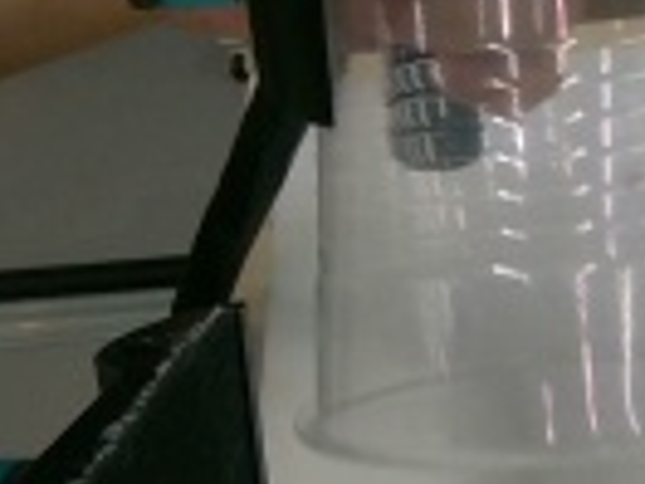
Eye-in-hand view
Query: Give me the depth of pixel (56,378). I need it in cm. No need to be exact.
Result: 163
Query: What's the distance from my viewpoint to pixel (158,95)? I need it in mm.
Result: 2472
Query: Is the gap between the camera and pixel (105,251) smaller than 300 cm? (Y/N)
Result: Y
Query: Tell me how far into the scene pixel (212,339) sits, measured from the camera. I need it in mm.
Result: 96
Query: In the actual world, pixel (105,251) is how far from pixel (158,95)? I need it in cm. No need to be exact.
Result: 62
